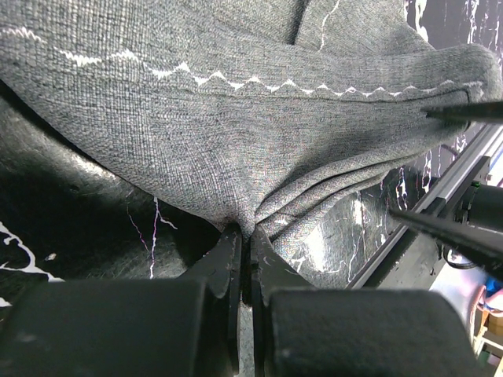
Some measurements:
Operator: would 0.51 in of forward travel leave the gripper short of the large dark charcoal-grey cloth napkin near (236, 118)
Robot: Yes
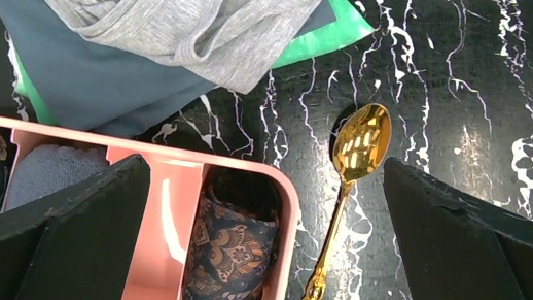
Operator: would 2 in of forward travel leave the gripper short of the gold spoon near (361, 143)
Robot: Yes
